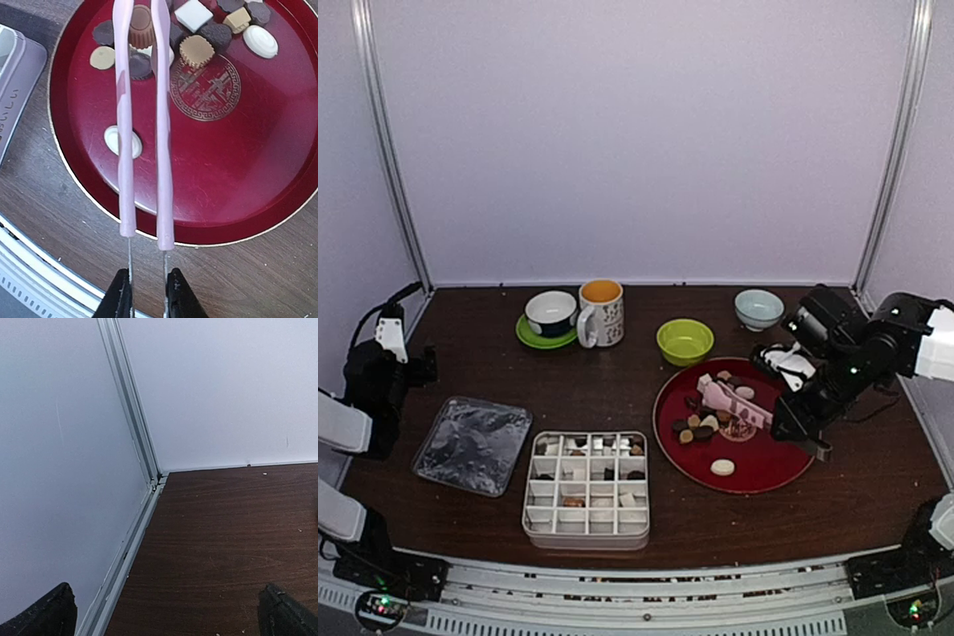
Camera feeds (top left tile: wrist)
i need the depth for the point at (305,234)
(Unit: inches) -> 8.5
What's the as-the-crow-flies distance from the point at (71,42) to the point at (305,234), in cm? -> 33.5
